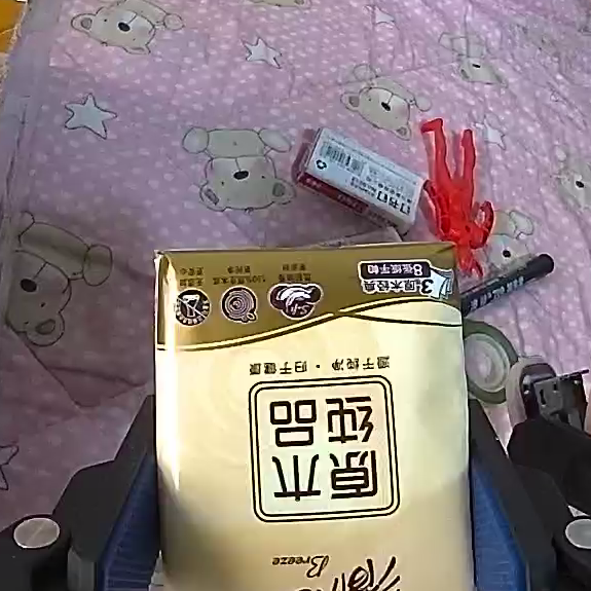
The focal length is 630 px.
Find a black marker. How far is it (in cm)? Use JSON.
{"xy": [503, 282], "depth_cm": 35.7}
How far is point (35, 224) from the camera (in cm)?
27.1
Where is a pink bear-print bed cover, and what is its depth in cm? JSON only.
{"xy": [271, 45], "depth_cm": 40.2}
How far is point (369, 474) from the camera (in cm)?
9.4
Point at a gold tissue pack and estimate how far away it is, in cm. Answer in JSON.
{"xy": [312, 456], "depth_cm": 9.5}
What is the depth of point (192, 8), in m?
0.391
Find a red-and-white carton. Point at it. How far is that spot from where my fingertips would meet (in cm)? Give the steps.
Where the fingertips would meet: pixel (311, 411), depth ≈ 13.1 cm
Red-and-white carton: pixel (364, 179), depth ≈ 34.9 cm
Ahead = object depth - fingertip depth = 34.9 - 13.1 = 21.8 cm
Right of the fingertips ≈ 2.9 cm
Down from the fingertips ≈ -7.2 cm
Straight-line distance = sqrt(ahead^2 + right^2 + down^2) = sqrt(21.8^2 + 2.9^2 + (-7.2)^2) = 23.1 cm
